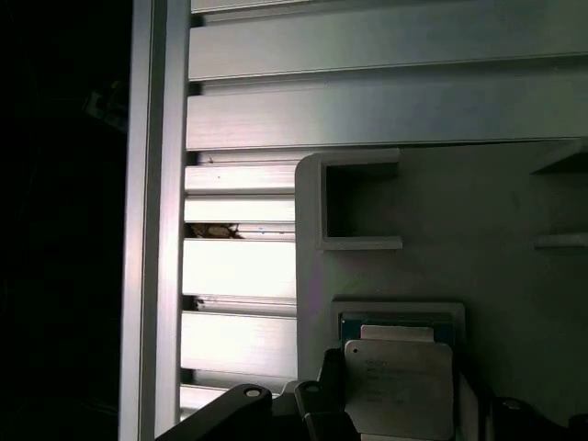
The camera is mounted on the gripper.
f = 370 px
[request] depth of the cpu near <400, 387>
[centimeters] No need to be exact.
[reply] 12
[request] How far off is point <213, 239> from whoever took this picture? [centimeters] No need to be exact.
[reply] 19
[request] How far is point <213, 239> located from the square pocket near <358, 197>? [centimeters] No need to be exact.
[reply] 8
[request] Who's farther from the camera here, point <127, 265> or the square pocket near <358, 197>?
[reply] point <127, 265>
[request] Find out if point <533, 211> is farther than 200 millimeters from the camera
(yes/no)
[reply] no
